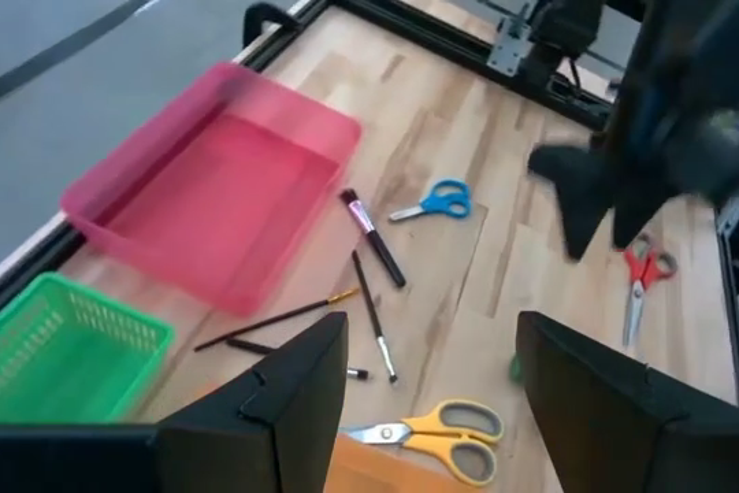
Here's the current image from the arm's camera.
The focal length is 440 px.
**from the fingertips, is the green basket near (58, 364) under 18 centimeters away
A: Yes B: No**
B

